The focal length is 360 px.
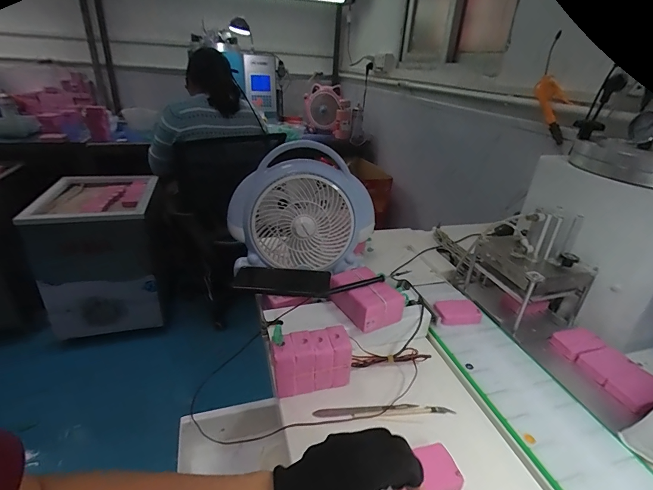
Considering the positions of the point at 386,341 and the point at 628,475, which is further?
the point at 386,341

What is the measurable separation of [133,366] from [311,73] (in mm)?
2002

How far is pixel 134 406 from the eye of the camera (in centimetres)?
161.2

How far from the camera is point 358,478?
0.286 meters

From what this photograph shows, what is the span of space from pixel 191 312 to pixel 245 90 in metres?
1.225

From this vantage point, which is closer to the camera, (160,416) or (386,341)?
(386,341)

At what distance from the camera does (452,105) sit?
150.5 cm

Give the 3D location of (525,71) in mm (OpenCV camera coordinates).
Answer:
(615, -534, 1103)

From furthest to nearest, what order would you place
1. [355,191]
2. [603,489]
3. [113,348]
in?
[113,348] > [355,191] > [603,489]

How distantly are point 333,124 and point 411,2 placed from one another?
679 millimetres

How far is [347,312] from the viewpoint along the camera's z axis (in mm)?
531

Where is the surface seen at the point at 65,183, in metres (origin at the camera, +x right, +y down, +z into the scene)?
(-1.198, -0.280, 1.639)

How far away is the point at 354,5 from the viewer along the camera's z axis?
2092mm

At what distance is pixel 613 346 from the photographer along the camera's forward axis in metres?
0.581

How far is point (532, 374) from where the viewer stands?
51.3 cm

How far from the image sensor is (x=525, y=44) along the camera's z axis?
1094mm

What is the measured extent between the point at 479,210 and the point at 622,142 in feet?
2.072

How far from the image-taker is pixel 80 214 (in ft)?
4.201

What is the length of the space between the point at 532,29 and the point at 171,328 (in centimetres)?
173.2

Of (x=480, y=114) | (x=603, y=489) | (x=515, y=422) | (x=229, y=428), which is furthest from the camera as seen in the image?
(x=480, y=114)

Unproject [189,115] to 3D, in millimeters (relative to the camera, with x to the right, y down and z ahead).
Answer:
(-498, -468, 1298)

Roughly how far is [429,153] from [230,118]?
2.850 ft

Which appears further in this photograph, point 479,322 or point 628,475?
point 479,322
